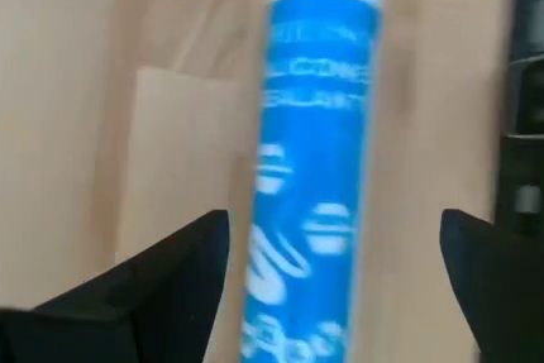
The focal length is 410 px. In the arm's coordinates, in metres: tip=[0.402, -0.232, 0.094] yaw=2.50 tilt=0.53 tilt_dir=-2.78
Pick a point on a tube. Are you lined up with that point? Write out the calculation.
Tube: pixel (310, 143)
Spot straight below the gripper: (288, 221)
Gap right in the image ≈ 0.007 m
Gap up in the image ≈ 0.029 m
Image right, in the arm's axes = (cos(yaw), sin(yaw)) = (cos(2.50), sin(2.50)) = (-0.801, 0.598)
Image up, in the arm's axes = (-sin(yaw), cos(yaw)) = (-0.598, -0.801)
Move = gap right × image right + gap up × image up = 0.007 × (-0.801, 0.598) + 0.029 × (-0.598, -0.801) = (-0.023, -0.019) m
New position = tip + move = (0.402, -0.232) + (-0.023, -0.019) = (0.379, -0.251) m
Length of the move = √((-0.023)² + (-0.019)²) = 0.030 m
Lined up (within 0.02 m)? 0.030 ≥ 0.02, so no
